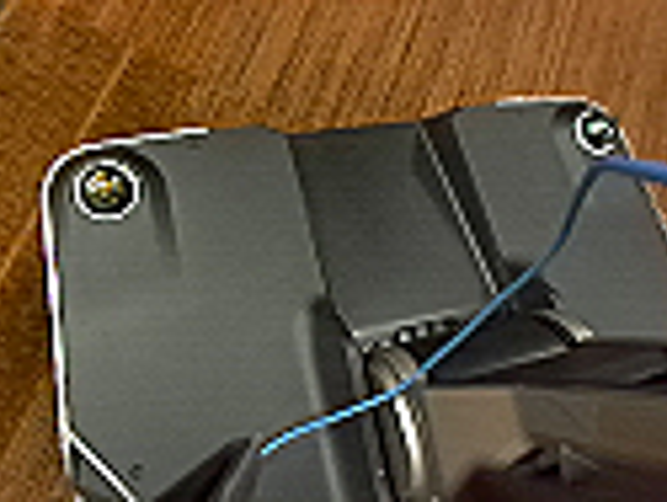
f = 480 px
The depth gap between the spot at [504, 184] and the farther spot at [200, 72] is 23.6 cm.
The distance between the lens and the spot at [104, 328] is 40.1 cm.
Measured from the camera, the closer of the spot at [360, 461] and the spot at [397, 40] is the spot at [360, 461].
